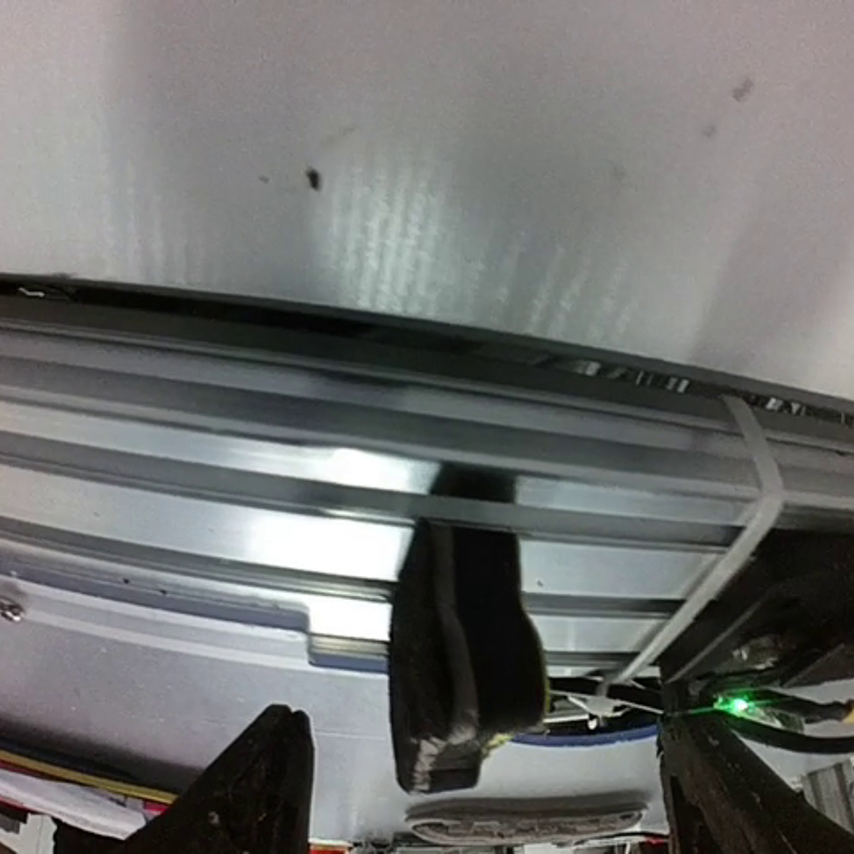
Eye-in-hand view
[request] To bring the aluminium rail at [193, 463] to the dark block at [456, 659], should the robot move it toward the left or the right side of the image?
[reply] Right.
[request] What's the vertical direction in the image for the gripper to retreat from the aluminium rail at [193, 463]?
[reply] Down.
[request] To head to the aluminium rail at [193, 463], should the dark block at [456, 659] move down or up in the image?
[reply] Up.
